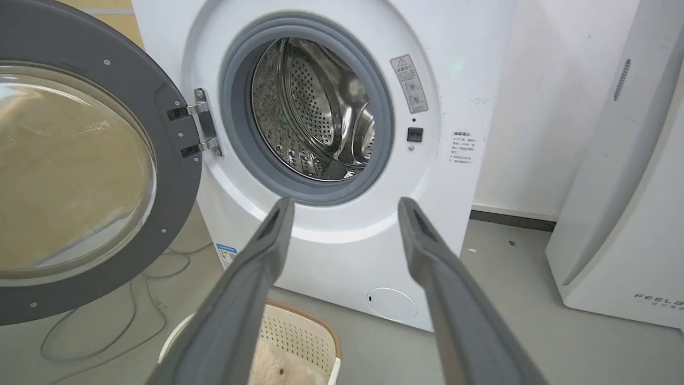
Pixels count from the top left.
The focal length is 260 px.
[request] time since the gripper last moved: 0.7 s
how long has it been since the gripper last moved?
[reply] it's been 0.7 seconds since the gripper last moved.
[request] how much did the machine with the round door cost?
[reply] i can't tell its price from the photo.
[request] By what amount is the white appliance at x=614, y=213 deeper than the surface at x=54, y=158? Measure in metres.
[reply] 0.148
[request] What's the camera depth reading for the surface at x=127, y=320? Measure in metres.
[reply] 0.691
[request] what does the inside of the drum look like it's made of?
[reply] shiny metal, probably stainless steel
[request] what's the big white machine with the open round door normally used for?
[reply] it's normally used for washing clothes.
